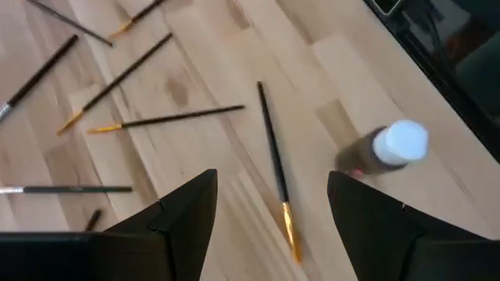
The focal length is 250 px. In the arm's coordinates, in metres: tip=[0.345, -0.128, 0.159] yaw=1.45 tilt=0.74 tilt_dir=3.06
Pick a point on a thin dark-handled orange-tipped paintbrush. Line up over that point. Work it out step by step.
Thin dark-handled orange-tipped paintbrush: at (277, 168)
Spot straight below the gripper: (268, 219)
Offset right in the image ≈ 0.010 m
Offset up in the image ≈ 0.047 m
Image right, in the arm's axes = (cos(yaw), sin(yaw)) = (cos(1.45), sin(1.45)) = (0.121, 0.993)
Image up, in the arm's axes = (-sin(yaw), cos(yaw)) = (-0.993, 0.121)
Move = offset right · image right + offset up · image up = 0.010 · (0.121, 0.993) + 0.047 · (-0.993, 0.121) = (-0.045, 0.016) m
Goal = tip + move = (0.345, -0.128) + (-0.045, 0.016) = (0.300, -0.112) m
Distance to move = √((-0.045)² + 0.016²) = 0.048 m
Lined up already (within 0.02 m)? 0.048 ≥ 0.02, so no
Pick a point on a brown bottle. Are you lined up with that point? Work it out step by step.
Brown bottle: at (384, 150)
Spot straight below the gripper: (268, 219)
Offset right in the image ≈ 0.076 m
Offset up in the image ≈ 0.033 m
Image right, in the arm's axes = (cos(yaw), sin(yaw)) = (cos(1.45), sin(1.45)) = (0.121, 0.993)
Image up, in the arm's axes = (-sin(yaw), cos(yaw)) = (-0.993, 0.121)
Move = offset right · image right + offset up · image up = 0.076 · (0.121, 0.993) + 0.033 · (-0.993, 0.121) = (-0.024, 0.079) m
Goal = tip + move = (0.345, -0.128) + (-0.024, 0.079) = (0.321, -0.049) m
Distance to move = √((-0.024)² + 0.079²) = 0.083 m
Lined up (within 0.02 m)? 0.083 ≥ 0.02, so no
